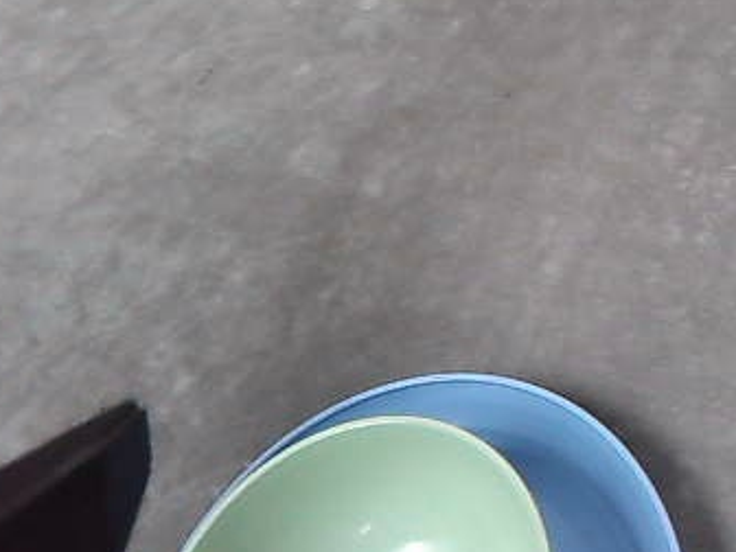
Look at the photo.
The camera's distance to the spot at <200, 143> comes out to 619mm.
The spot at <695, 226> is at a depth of 425mm.
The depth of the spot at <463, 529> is 364mm.
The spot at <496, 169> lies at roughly 499mm from the camera.
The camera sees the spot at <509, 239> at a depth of 466mm.
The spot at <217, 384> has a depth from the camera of 484mm.
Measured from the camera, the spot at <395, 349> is 454mm away.
